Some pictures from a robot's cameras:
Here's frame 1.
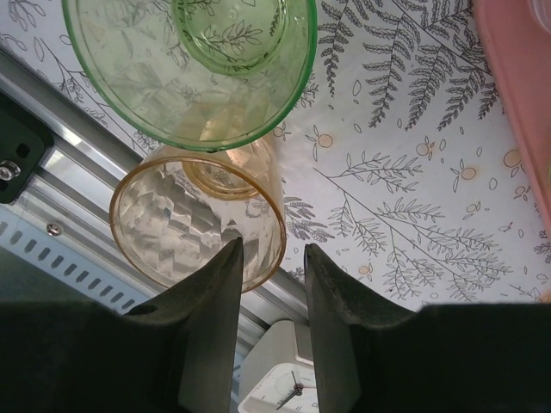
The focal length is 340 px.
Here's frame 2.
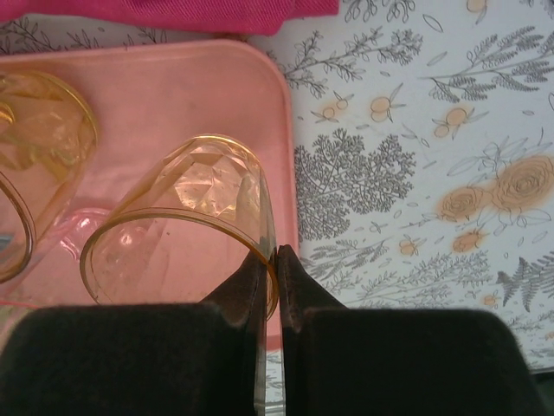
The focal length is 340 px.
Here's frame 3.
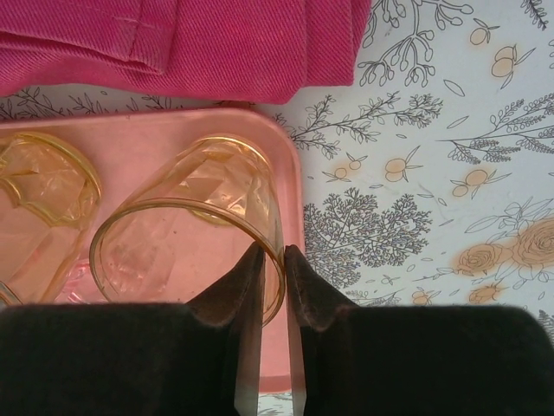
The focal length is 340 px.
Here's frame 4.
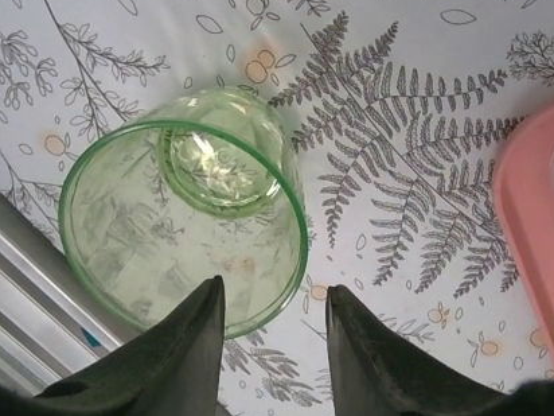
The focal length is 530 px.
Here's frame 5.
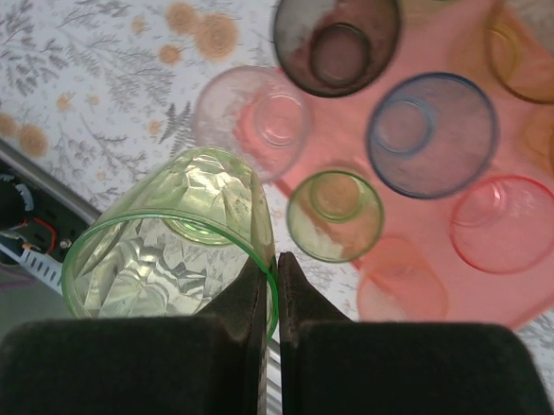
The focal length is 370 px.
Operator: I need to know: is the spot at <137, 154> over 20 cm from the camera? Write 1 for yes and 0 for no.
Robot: 1
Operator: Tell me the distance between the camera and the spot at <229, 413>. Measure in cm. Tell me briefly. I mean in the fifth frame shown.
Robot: Estimated at 5.0 cm.
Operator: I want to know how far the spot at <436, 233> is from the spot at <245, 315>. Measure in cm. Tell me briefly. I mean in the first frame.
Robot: It comes to 16.6 cm.
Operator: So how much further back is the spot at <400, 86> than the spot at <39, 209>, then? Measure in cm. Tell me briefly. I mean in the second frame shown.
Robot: Just about 5.7 cm.
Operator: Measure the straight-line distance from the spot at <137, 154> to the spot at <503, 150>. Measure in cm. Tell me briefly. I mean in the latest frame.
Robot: They're about 39.6 cm apart.
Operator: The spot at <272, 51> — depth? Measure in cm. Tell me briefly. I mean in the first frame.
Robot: 16.9 cm, roughly.
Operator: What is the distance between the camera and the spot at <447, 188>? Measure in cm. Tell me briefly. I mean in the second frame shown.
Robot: The camera is 23.3 cm from the spot at <447, 188>.
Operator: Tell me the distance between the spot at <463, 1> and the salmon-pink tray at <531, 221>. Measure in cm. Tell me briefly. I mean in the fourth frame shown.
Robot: Estimated: 9.3 cm.
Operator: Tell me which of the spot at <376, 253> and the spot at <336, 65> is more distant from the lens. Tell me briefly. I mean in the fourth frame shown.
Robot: The spot at <376, 253> is further away.
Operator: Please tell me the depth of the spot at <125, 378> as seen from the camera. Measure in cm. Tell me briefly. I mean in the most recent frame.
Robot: 3.2 cm, roughly.
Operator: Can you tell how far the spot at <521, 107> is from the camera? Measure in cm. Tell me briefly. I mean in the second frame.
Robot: Roughly 20.0 cm.
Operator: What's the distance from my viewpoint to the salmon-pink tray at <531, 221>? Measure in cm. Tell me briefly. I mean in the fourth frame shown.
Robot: The salmon-pink tray at <531, 221> sits about 21.9 cm away.
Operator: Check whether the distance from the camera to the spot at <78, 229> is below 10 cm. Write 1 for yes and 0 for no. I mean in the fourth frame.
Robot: 0
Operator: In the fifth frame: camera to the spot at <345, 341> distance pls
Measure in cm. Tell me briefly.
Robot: Roughly 3.4 cm.
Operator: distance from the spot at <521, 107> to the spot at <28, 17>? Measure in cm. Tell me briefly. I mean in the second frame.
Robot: Roughly 27.4 cm in a straight line.
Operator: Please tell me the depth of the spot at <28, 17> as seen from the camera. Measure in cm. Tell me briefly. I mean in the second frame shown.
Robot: 17.0 cm.
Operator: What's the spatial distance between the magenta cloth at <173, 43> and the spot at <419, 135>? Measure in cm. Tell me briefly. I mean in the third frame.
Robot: The distance is about 12.7 cm.
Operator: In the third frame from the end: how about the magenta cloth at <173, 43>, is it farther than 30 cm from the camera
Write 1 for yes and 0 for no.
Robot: 0
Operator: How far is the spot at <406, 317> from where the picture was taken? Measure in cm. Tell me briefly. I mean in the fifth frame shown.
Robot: It's 42.9 cm away.
